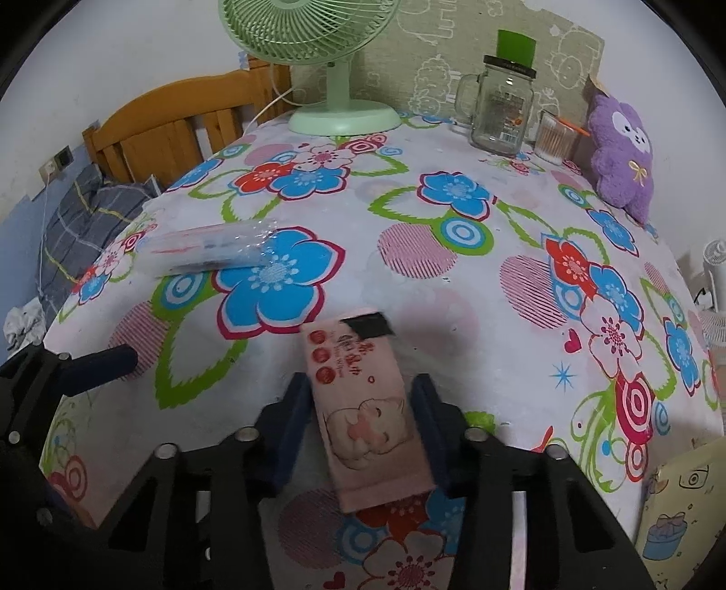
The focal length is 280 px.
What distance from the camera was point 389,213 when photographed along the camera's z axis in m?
0.206

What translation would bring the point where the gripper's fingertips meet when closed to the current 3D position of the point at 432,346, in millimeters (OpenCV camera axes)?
(35, -19, 10)

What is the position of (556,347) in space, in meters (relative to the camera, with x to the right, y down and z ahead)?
(0.117, 0.022, 0.137)

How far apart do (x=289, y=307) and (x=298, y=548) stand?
0.123m

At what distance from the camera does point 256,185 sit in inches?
9.36

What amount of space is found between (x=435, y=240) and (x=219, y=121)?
60.2cm

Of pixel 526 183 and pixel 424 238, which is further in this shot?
pixel 526 183

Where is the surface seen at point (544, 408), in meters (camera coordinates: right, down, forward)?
(0.095, 0.051, 0.116)

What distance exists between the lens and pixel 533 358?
0.438ft

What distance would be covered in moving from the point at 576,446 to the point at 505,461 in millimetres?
87

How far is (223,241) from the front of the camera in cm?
16.2

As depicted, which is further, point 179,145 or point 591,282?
point 179,145

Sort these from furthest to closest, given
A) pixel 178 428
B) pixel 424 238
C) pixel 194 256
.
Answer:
pixel 424 238, pixel 194 256, pixel 178 428

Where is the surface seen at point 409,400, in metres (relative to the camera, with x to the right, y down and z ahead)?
(0.020, 0.038, 0.113)

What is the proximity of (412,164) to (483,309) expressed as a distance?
0.622 ft

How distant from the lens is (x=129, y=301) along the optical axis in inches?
6.16

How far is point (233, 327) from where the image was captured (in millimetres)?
145

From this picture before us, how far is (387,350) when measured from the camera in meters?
0.127

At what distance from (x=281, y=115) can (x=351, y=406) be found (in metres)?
0.514

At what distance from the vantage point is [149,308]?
153 millimetres

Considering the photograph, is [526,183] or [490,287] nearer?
[490,287]

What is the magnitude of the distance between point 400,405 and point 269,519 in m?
0.077

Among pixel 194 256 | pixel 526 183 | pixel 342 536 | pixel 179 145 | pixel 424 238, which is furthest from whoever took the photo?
pixel 179 145

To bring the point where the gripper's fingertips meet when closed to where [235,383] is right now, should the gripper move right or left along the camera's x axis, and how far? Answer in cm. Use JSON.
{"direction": "left", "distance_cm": 6.4}

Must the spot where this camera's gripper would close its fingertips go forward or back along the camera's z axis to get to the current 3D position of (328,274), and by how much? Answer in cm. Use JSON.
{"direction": "forward", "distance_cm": 3.8}

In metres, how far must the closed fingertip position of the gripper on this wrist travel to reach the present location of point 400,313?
0.046

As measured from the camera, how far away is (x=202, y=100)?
0.418m
